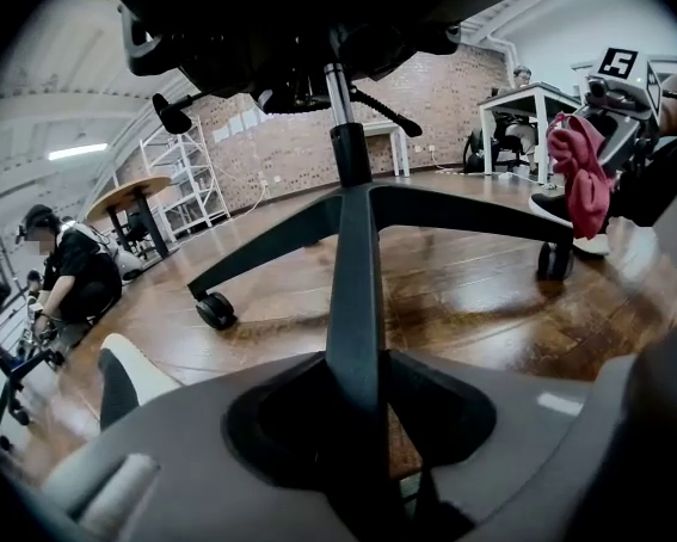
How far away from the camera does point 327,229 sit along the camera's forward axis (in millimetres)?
219

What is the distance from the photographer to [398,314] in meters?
0.25

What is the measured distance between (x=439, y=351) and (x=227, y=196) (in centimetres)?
374.5

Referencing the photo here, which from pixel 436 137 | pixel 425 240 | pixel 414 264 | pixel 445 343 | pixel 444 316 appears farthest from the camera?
pixel 436 137

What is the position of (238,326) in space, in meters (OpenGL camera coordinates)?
(-0.188, -0.103, -0.311)

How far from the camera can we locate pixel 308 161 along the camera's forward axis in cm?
261.3

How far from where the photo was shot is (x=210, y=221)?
277.8 cm

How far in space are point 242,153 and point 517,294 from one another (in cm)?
359.0

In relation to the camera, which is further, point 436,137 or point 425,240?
point 436,137

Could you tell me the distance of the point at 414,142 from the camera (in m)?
2.40

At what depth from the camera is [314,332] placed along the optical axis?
0.26 meters

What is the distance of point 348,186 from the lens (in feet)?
0.79

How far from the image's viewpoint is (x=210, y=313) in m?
0.29

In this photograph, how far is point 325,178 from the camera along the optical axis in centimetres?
274.6

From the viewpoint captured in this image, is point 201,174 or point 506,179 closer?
point 506,179

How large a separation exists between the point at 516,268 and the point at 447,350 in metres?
0.23

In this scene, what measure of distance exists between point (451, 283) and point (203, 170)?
152.71 inches

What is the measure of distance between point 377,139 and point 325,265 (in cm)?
296.0

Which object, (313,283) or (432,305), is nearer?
(432,305)

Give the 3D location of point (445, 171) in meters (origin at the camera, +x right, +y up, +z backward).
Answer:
(1.515, 1.434, -2.112)

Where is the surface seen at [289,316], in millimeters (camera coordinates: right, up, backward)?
(-84, -78, -300)

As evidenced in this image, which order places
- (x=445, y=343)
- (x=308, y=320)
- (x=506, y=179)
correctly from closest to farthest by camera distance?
(x=445, y=343), (x=308, y=320), (x=506, y=179)

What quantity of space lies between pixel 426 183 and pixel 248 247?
156.0 cm
